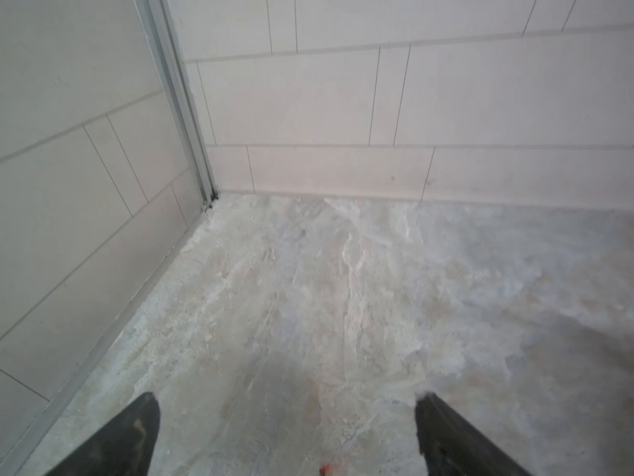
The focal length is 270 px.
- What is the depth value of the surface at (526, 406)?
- The camera is 227 mm from the surface at (526, 406).
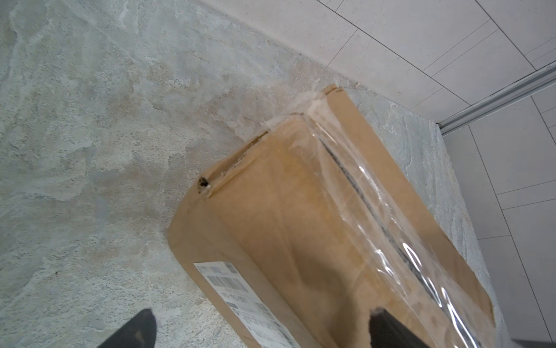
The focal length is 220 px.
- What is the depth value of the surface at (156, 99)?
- The camera is 257 mm from the surface at (156, 99).
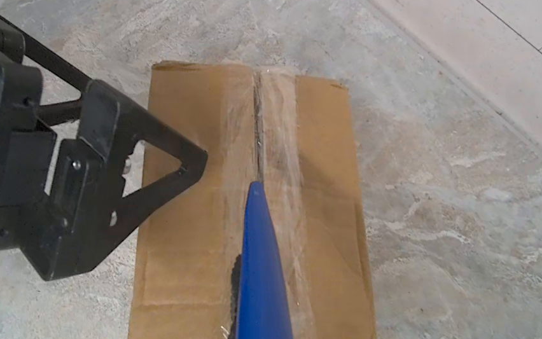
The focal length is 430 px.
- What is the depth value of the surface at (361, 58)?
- The camera is 517 mm from the surface at (361, 58).
